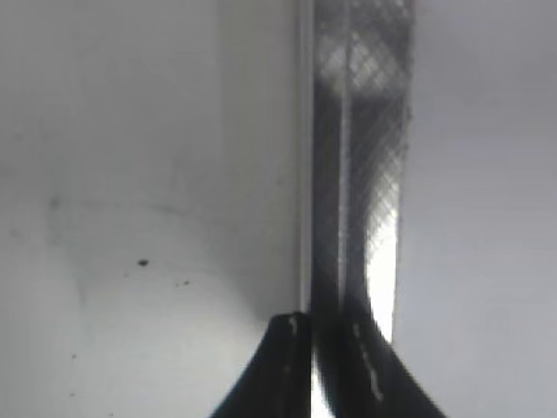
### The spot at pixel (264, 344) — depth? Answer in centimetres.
Close to 10 cm.

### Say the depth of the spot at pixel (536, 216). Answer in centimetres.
12 cm, roughly.

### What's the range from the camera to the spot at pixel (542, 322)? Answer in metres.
Roughly 0.13 m from the viewpoint.

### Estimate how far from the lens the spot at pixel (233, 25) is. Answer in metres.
0.10 m from the camera.

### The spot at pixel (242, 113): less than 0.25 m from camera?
yes

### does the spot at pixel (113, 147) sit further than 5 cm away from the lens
yes

